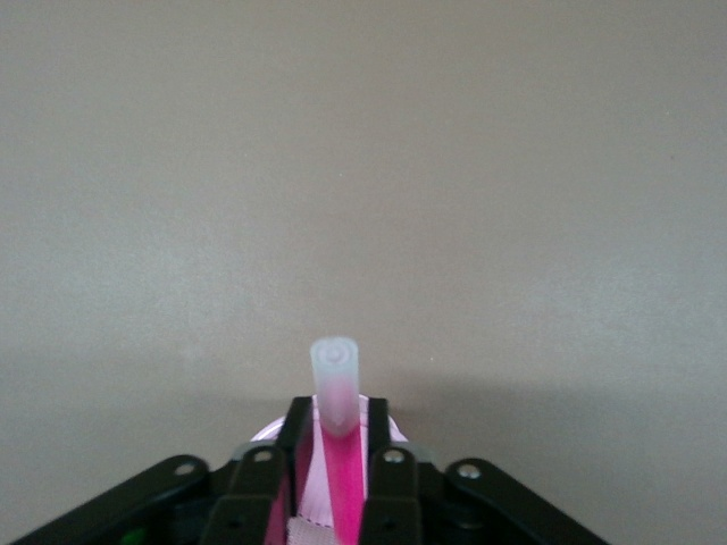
Please identify which of the slim magenta-pink felt marker at (339, 454) and point (298, 462) is nearest the camera.
A) the slim magenta-pink felt marker at (339, 454)
B) point (298, 462)
Answer: B) point (298, 462)
How far from point (195, 72) is the slim magenta-pink felt marker at (339, 454)?
A) 280 millimeters
B) 151 millimeters
Answer: A) 280 millimeters
Tell me the distance from the camera to point (587, 169).
A) 1139 millimeters
B) 589 millimeters
C) 158 millimeters
D) 305 millimeters
Answer: D) 305 millimeters
